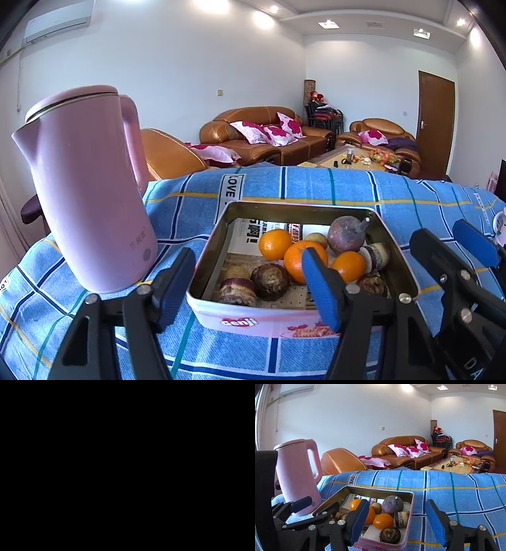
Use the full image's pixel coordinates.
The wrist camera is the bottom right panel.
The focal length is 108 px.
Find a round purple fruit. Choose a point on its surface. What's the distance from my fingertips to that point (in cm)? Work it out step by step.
Where the fingertips would meet: pixel (397, 502), depth ≈ 12.9 cm
Round purple fruit: pixel (392, 506), depth ≈ 22.0 cm
Ahead = object depth - fingertip depth = 22.0 - 12.9 = 9.1 cm
Right of the fingertips ≈ -0.8 cm
Down from the fingertips ≈ 3.3 cm
Total distance = √(ahead² + right² + down²) = √(9.1² + (-0.8)² + 3.3²) = 9.7 cm
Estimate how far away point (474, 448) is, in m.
2.79
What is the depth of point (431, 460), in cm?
258.8
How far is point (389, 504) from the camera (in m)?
0.22
